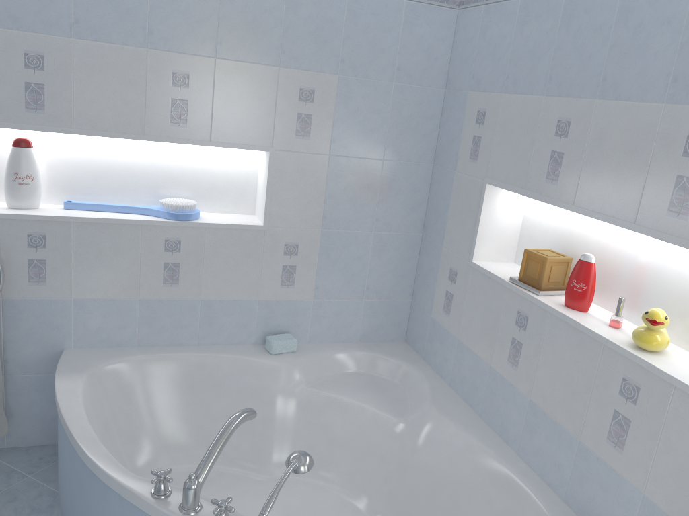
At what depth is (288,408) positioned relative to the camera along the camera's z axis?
254 centimetres

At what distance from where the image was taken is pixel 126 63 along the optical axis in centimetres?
223

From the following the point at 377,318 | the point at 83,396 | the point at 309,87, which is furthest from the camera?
the point at 377,318

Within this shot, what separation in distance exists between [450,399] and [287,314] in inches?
32.1

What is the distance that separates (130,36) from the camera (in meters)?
2.20

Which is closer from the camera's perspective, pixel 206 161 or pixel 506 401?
pixel 506 401

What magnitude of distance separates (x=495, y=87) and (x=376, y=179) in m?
0.66

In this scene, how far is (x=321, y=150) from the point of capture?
2559 mm

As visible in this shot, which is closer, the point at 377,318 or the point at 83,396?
the point at 83,396

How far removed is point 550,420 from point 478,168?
1.00 m

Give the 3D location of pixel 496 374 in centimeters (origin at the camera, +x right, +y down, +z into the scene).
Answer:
(57, 44, 223)

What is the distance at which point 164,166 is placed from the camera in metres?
2.56

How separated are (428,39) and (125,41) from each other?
48.5 inches

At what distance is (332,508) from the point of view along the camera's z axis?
92.3 inches

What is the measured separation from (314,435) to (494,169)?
1.32 meters

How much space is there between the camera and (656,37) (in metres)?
1.58

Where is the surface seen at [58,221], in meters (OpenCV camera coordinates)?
(-1.11, -0.14, 2.31)

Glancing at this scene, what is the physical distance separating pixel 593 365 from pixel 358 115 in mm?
1402

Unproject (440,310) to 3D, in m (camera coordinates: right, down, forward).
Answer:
(0.43, 0.23, 2.65)

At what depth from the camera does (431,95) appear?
264 cm

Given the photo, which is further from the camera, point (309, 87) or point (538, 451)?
point (309, 87)

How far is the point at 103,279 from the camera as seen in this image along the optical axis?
242 centimetres

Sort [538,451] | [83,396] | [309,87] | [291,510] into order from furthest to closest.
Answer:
[309,87], [291,510], [83,396], [538,451]
